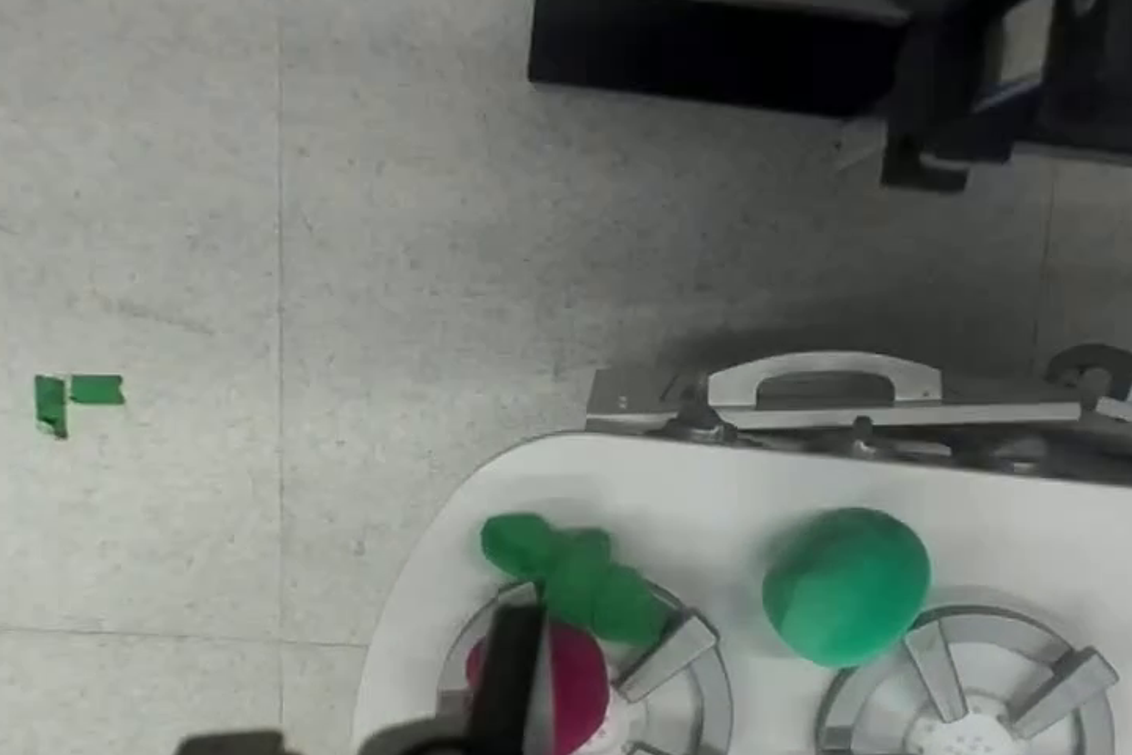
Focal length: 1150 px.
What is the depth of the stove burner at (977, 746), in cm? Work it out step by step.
True size ≈ 13.4 cm
Opposite edges: (817, 748), (1113, 745)
Apparent size = √((1113 - 817)² + (748 - 745)²) = 296 px
Distance = focal length · true size / apparent size = 1150 · 13.4 / 296 = 52.1 cm
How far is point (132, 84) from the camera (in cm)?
93.3
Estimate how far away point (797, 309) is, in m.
0.970
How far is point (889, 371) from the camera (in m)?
0.626
